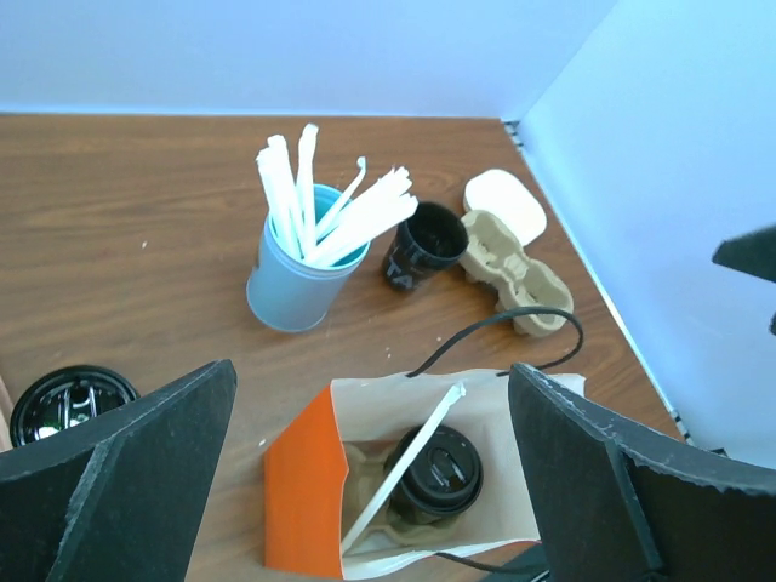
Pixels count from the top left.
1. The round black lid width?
About 6.7 cm
